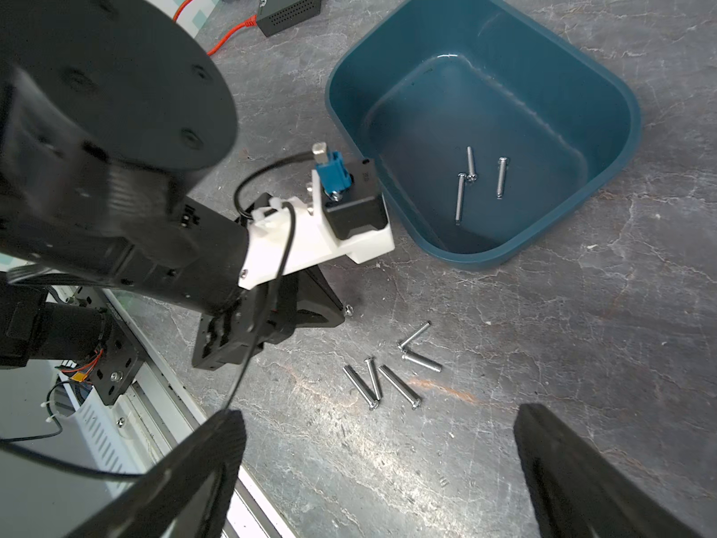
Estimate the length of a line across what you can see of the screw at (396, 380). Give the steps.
Physical span ~ 4.2 cm
Endpoints: (383, 365), (418, 405)
Span in pixels = sqrt((418 - 383)**2 + (405 - 365)**2) = 53 px
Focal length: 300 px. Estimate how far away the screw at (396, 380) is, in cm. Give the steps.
Distance = focal length * physical span / span in pixels = 300 * 4.2 / 53 = 23.8 cm
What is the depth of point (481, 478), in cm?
21.7
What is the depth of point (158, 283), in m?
0.163
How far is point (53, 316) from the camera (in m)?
0.349
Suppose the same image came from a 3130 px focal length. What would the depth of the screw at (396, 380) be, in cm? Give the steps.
Distance = focal length * physical span / span in pixels = 3130 * 4.2 / 53 = 248.0 cm
